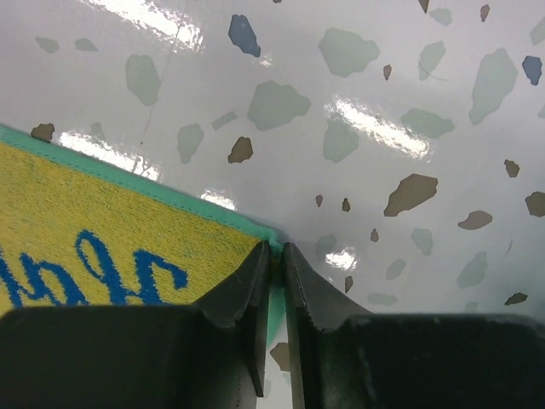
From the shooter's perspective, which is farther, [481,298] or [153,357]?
[481,298]

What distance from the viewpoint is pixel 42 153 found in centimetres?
13.8

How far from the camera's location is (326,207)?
0.145 meters

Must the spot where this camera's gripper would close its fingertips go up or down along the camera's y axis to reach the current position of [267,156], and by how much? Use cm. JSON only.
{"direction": "up", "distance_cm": 4.0}

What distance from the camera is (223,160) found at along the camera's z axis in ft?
0.455

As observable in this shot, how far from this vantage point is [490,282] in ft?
0.511

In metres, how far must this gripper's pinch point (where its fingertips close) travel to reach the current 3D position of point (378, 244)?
0.046

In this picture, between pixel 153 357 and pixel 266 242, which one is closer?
pixel 153 357

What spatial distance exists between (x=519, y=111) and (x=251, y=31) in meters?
0.108

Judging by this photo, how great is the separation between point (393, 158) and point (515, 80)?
0.173 ft

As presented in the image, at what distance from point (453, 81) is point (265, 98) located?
7.2cm

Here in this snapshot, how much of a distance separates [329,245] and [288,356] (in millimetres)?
64

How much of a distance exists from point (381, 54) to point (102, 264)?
14.9cm

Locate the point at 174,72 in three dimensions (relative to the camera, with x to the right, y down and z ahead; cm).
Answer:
(-4.0, -5.3, 12.7)

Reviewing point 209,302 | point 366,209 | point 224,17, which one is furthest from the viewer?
point 366,209

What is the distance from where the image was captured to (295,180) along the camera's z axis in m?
0.141

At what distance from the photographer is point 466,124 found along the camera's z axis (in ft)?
0.433

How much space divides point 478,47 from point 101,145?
15.1 cm

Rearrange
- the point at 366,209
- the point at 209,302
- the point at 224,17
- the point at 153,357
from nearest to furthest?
the point at 153,357 < the point at 209,302 < the point at 224,17 < the point at 366,209

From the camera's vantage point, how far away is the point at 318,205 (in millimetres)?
145

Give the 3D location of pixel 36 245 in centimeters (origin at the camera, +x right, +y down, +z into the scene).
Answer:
(-11.1, 1.6, 15.1)

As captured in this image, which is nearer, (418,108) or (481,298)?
(418,108)

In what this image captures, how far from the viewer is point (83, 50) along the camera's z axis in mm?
125

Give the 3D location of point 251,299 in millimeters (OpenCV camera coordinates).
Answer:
(-8, 26, 97)

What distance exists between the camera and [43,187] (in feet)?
0.466

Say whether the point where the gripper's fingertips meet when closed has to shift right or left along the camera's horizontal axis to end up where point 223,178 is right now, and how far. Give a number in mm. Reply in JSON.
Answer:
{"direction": "left", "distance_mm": 22}

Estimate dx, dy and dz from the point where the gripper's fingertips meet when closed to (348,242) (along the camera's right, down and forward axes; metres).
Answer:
(0.032, -0.003, 0.001)
